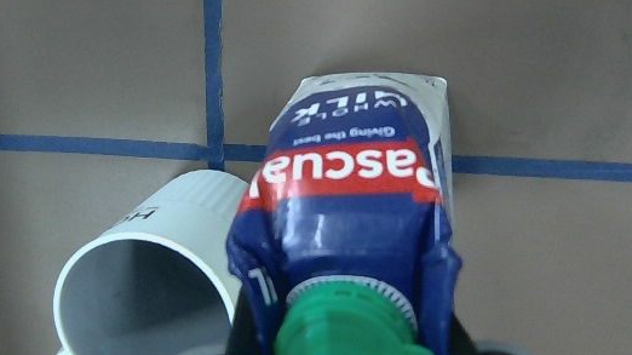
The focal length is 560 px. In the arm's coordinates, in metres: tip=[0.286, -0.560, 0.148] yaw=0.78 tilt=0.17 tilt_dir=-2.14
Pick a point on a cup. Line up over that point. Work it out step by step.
Cup: at (147, 293)
Going straight down, the gripper lands at: (338, 317)
Offset right in the picture ~ -0.114 m
Offset up in the picture ~ -0.056 m, ignoring height (the point only appears above the landing spot because of the viewpoint)
Picture right, in the arm's axes = (cos(yaw), sin(yaw)) = (cos(0.78), sin(0.78)) = (0.711, 0.703)
Picture up, in the arm's axes = (-sin(yaw), cos(yaw)) = (-0.703, 0.711)
Move = offset right * picture right + offset up * picture up = -0.114 * (0.711, 0.703) + (-0.056) * (-0.703, 0.711) = (-0.042, -0.120) m
Target = tip + move = (0.286, -0.560) + (-0.042, -0.120) = (0.244, -0.680) m
Length of the move = sqrt((-0.042)**2 + (-0.120)**2) = 0.127 m
Lined up to begin with (within 0.02 m)? 0.127 >= 0.02, so no
